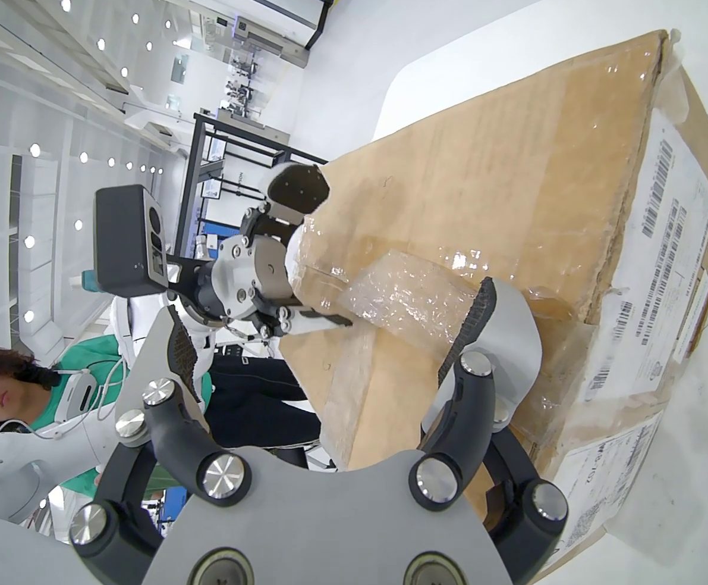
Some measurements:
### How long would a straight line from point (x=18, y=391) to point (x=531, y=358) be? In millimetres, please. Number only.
1015

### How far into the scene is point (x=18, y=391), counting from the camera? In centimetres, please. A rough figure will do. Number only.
59

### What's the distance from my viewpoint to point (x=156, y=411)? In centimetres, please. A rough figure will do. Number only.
7

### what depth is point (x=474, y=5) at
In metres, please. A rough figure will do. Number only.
1.27

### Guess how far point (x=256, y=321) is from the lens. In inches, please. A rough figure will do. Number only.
9

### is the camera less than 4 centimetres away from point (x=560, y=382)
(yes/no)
no

